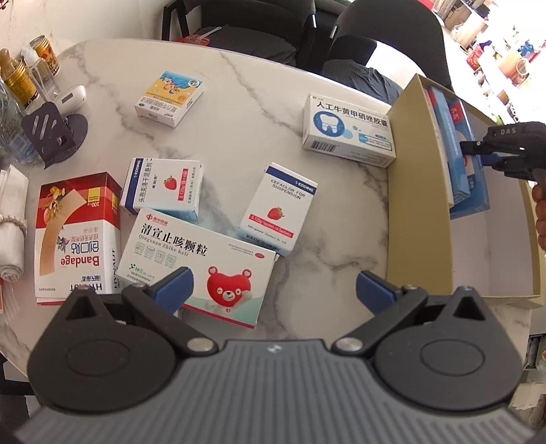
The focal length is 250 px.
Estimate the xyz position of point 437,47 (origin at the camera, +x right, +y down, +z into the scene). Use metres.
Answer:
(0.627, -0.629, 0.667)

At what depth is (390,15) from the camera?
25.28 inches

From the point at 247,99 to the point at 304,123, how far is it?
9.2cm

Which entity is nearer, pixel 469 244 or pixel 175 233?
pixel 175 233

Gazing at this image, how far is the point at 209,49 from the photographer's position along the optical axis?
1.197 feet

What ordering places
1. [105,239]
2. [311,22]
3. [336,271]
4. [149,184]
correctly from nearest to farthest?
[105,239], [149,184], [336,271], [311,22]

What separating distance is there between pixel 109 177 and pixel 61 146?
0.118 m

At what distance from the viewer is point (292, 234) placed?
253mm

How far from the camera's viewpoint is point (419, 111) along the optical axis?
0.868 ft

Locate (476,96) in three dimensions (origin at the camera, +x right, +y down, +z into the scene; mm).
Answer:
(2311, -1324, 1980)

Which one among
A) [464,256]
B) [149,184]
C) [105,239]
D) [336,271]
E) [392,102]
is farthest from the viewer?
[392,102]

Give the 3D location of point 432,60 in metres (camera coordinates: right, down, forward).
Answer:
(0.620, -0.593, 0.723)

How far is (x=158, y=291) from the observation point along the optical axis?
0.329 ft

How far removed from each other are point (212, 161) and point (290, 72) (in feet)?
0.692

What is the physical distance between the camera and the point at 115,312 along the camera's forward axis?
82 mm

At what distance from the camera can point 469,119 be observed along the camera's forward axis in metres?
0.308

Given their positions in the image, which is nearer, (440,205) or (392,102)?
(440,205)

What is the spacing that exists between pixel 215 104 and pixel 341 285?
0.942 ft

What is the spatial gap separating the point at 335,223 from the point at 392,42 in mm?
916

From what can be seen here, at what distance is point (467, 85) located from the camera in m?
2.003

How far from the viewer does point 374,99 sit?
39.4 centimetres

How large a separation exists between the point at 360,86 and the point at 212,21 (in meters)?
0.705

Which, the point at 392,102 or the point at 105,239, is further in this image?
the point at 392,102
